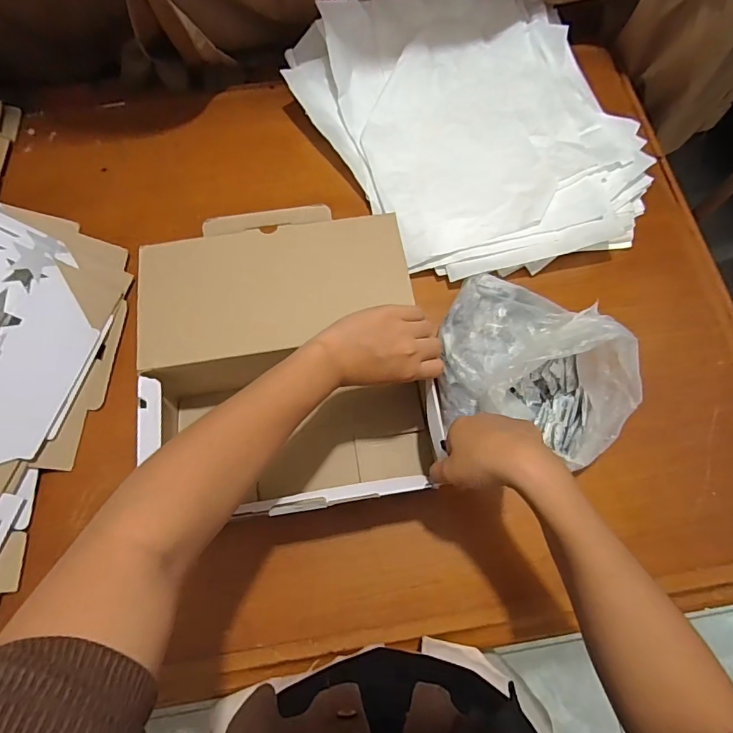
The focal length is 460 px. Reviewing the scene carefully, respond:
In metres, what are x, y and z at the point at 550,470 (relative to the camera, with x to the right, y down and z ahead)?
(0.129, 0.073, 0.323)

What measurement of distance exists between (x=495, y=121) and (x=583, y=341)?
36.8 centimetres

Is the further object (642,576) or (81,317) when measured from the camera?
(81,317)

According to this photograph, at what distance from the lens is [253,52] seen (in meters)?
0.69

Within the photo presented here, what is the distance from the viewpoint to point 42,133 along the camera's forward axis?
0.66 m

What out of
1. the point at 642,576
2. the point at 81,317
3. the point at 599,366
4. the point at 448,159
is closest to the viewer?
the point at 642,576

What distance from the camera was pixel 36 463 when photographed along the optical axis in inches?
19.49

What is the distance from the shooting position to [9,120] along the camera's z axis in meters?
0.65

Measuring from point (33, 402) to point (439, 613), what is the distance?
0.48m

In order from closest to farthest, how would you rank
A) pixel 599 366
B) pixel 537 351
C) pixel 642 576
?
pixel 642 576 < pixel 537 351 < pixel 599 366

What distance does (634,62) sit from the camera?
2.188 ft

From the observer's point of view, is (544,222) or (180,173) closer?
(544,222)

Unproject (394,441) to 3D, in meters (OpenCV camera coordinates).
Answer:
(0.032, 0.084, 0.515)

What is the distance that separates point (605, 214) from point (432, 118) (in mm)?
259

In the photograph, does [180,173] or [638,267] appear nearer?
[638,267]

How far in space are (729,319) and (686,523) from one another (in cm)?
25.2

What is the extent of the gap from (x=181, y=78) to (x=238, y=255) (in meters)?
0.42

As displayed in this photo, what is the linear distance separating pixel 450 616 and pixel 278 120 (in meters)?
0.67

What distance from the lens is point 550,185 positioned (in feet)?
1.90

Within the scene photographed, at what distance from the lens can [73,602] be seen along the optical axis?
20.9 centimetres

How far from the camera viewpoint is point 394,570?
0.48 metres

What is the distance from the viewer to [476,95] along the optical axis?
63.6cm

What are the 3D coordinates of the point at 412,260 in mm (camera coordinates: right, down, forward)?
(57, -130, 568)
